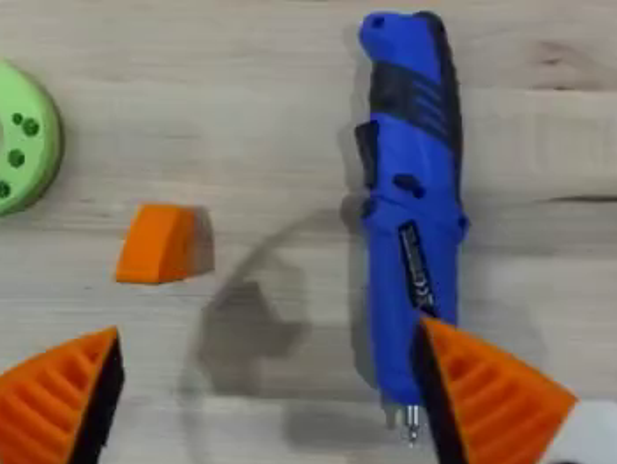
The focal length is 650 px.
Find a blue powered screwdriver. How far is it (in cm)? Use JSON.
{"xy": [409, 134], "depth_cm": 32.5}
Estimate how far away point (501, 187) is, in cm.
36.0
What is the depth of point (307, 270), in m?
0.371
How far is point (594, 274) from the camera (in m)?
0.359
